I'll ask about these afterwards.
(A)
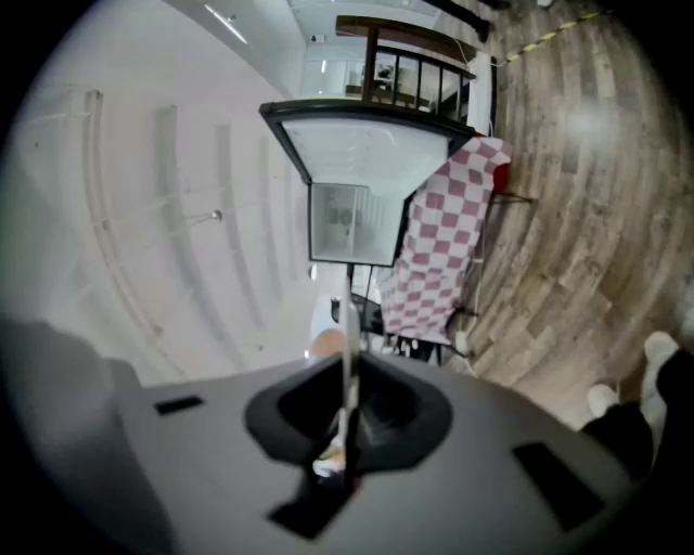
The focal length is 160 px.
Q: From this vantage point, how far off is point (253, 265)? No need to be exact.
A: 3.5 m
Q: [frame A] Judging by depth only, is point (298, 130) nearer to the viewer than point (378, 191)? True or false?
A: True
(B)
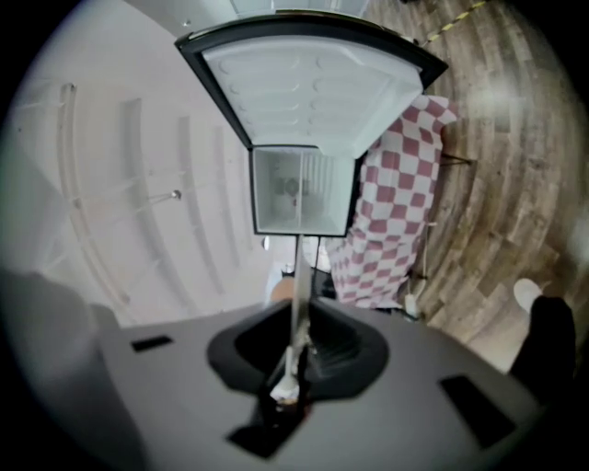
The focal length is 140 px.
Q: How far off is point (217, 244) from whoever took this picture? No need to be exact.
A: 3.5 m
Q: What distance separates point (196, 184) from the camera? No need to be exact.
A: 2.7 m
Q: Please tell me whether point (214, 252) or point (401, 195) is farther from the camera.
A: Point (214, 252)
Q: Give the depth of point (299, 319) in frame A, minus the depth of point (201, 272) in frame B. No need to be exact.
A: 1.2 m
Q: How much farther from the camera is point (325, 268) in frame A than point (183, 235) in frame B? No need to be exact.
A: 1.6 m
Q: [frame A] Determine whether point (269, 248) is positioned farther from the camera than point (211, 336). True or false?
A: True
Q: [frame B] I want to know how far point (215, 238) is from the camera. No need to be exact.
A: 3.4 m
